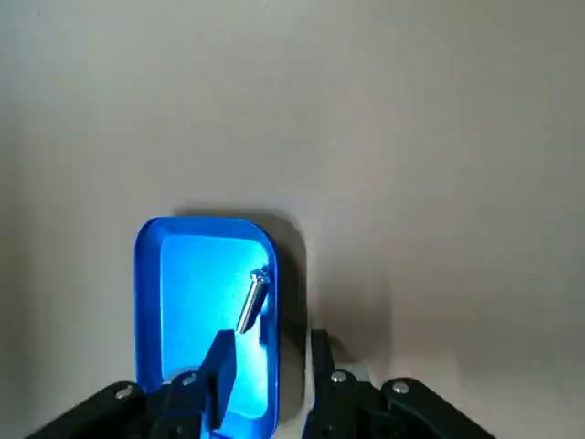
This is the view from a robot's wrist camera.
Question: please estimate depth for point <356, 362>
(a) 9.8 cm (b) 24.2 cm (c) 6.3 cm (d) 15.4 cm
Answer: (d) 15.4 cm

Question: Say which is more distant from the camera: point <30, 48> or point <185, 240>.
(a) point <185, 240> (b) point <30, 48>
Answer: (b) point <30, 48>

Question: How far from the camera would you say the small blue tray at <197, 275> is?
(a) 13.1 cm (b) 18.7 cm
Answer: (b) 18.7 cm

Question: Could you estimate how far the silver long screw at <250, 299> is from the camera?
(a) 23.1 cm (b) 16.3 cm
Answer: (b) 16.3 cm

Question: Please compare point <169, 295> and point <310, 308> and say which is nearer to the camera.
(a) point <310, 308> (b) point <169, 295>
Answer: (a) point <310, 308>

